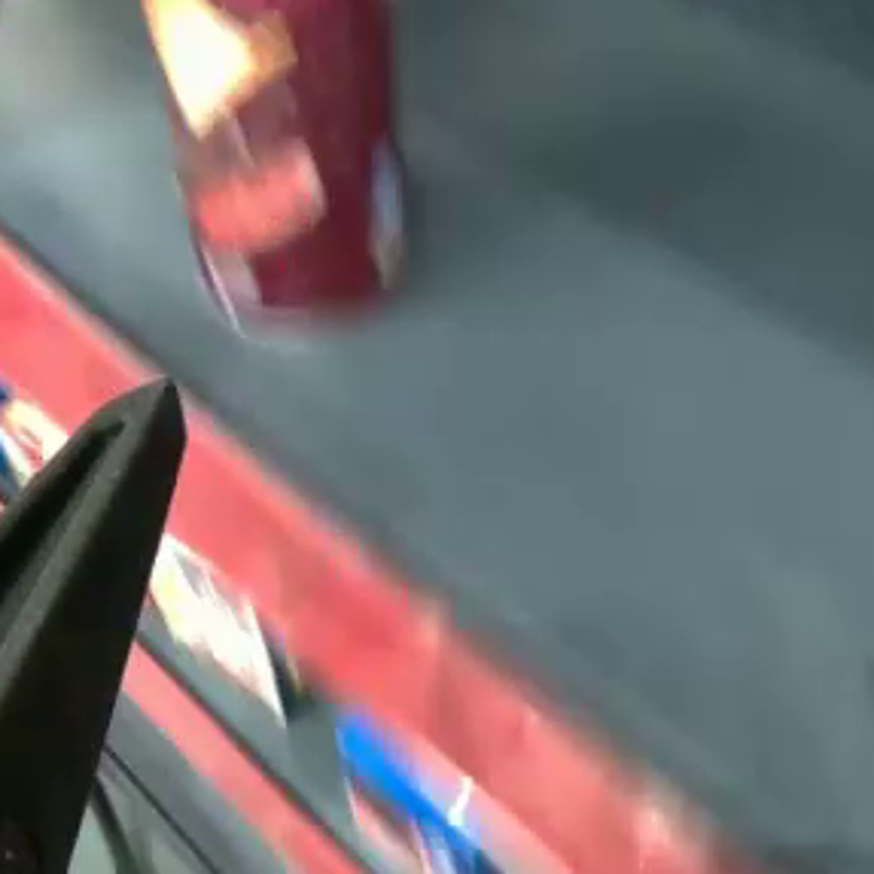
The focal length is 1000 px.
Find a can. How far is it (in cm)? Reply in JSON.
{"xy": [266, 1], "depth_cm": 22.6}
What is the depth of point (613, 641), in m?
0.252
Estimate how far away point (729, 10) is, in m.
0.447
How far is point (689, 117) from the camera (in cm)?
41.4
